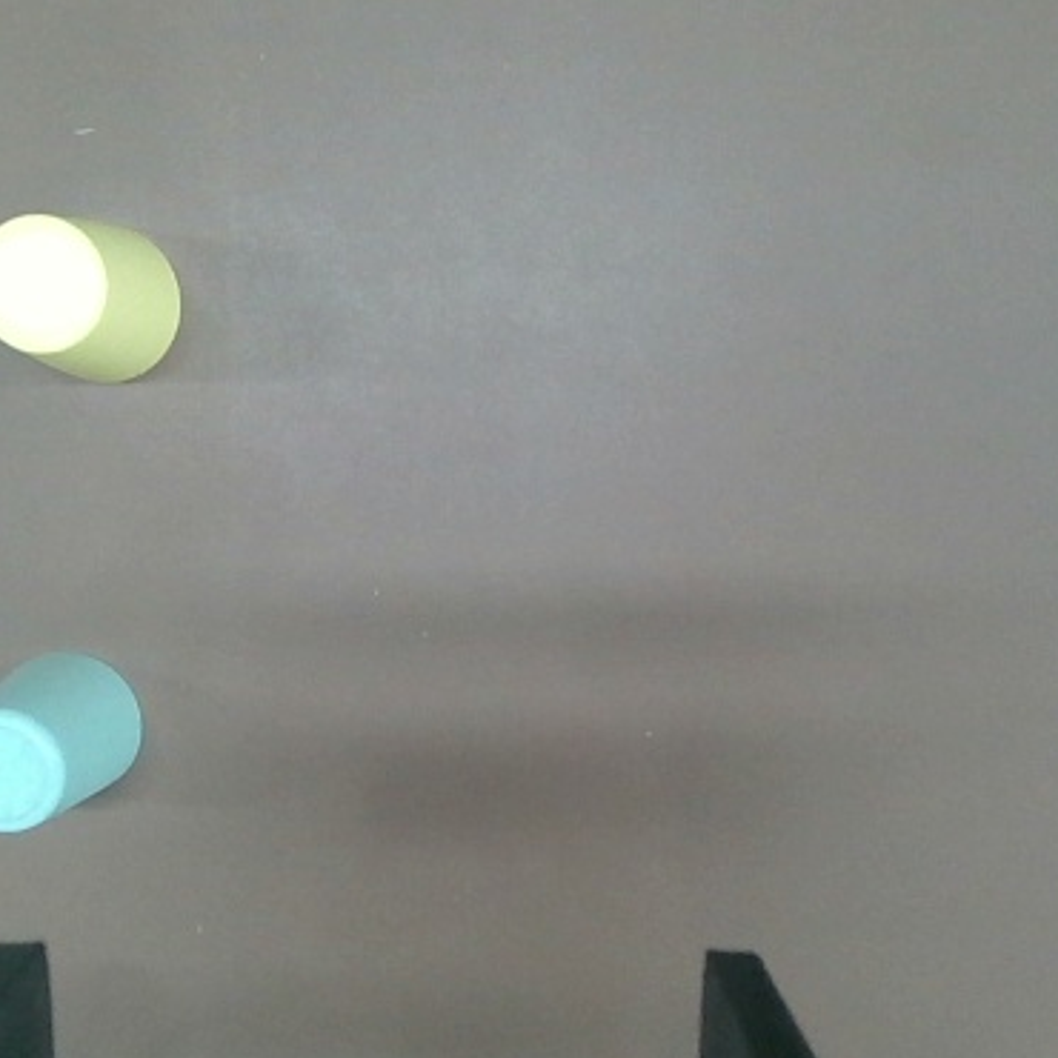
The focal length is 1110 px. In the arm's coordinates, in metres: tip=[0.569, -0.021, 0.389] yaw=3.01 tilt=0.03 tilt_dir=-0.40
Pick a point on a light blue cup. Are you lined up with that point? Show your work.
Light blue cup: at (50, 739)
Going straight down, the gripper lands at: (456, 608)
Offset right in the image ≈ -0.176 m
Offset up in the image ≈ -0.045 m
Image right, in the arm's axes = (cos(yaw), sin(yaw)) = (cos(3.01), sin(3.01)) = (-0.991, 0.131)
Image up, in the arm's axes = (-sin(yaw), cos(yaw)) = (-0.131, -0.991)
Move = offset right × image right + offset up × image up = -0.176 × (-0.991, 0.131) + (-0.045) × (-0.131, -0.991) = (0.180, 0.022) m
Goal = tip + move = (0.569, -0.021) + (0.180, 0.022) = (0.749, 0.001) m
Length of the move = √(0.180² + 0.022²) = 0.181 m
Lined up (within 0.02 m)? 0.181 ≥ 0.02, so no
